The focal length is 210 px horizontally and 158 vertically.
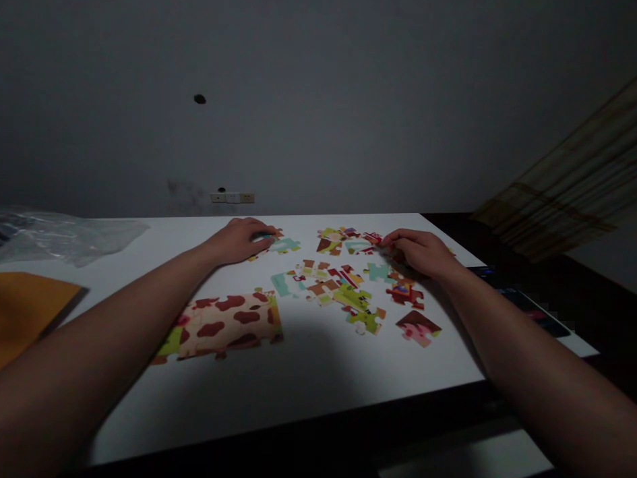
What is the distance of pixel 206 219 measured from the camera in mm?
469

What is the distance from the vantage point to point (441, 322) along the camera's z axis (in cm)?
32.9

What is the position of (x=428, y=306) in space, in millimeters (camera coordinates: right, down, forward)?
(174, 142, 349)

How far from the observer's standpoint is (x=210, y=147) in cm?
125.7

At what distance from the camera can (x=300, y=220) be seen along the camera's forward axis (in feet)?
1.692

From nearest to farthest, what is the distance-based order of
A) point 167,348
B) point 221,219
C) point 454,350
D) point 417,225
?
point 167,348 < point 454,350 < point 221,219 < point 417,225

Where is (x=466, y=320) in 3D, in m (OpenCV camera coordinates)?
(0.207, 0.151, 0.312)

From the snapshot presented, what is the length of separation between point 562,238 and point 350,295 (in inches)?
77.96

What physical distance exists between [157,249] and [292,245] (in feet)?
0.824

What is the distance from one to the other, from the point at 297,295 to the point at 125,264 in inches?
11.77

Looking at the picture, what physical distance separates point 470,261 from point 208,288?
20.24 inches

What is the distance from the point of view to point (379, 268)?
15.94 inches

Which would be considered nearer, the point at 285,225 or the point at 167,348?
the point at 167,348

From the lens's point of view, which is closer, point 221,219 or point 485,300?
point 485,300

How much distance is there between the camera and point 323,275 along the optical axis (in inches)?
14.56

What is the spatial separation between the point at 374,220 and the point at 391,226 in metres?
0.049

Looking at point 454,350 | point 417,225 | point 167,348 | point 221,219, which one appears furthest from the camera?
point 417,225

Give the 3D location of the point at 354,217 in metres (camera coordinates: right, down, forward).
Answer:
(0.094, -0.076, 0.568)

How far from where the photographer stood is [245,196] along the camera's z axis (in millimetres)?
1262

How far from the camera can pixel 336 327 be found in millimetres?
295

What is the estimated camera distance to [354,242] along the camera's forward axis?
1.508 feet

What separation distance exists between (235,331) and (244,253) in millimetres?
157
